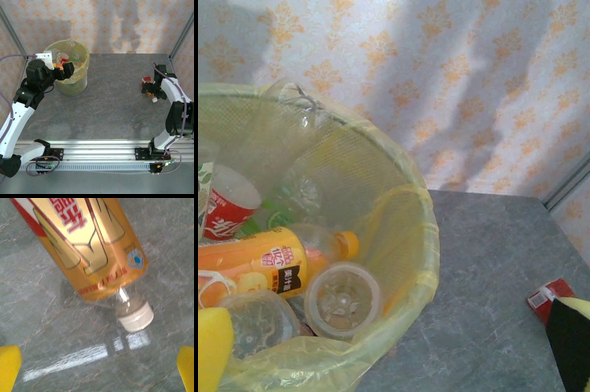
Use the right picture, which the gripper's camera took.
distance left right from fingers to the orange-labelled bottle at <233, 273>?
left 0.110 m
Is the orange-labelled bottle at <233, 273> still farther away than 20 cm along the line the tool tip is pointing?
no
